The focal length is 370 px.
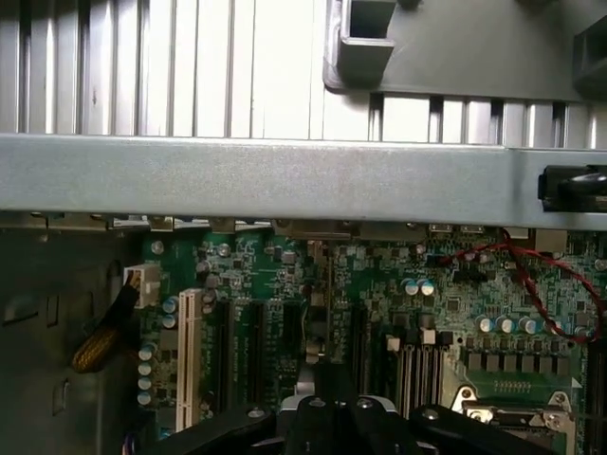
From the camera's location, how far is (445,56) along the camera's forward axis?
0.784 feet

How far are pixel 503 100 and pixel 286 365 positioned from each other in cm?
21.9

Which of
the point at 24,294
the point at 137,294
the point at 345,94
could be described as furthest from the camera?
the point at 345,94

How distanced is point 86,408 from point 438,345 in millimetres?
197

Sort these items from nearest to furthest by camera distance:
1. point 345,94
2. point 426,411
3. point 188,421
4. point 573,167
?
point 573,167 → point 426,411 → point 188,421 → point 345,94

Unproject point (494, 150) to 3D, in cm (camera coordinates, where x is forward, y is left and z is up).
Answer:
(7.6, -3.9, 1.7)

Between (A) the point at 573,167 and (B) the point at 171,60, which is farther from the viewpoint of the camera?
(B) the point at 171,60

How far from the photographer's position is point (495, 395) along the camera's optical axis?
0.745 feet

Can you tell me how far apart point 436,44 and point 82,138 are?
9.15 inches

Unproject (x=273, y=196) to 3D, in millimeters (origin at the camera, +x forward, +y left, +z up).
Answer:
(78, 6, 7)

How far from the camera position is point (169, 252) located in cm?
23.3

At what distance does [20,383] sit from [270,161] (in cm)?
15.1

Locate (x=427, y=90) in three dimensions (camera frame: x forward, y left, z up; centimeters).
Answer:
(23.8, -8.0, 9.1)

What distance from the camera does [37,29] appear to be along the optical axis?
0.253m

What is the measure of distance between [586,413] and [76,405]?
0.952 feet

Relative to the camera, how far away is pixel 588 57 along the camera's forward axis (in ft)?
0.745

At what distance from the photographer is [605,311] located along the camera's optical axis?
22.3 centimetres

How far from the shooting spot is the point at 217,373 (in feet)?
0.762

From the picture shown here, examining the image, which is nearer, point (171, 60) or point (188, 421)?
point (188, 421)

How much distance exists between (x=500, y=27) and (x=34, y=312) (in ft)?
0.996

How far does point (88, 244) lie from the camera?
192 millimetres

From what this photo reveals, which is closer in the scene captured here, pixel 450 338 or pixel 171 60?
pixel 450 338

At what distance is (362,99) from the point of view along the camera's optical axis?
0.243 metres
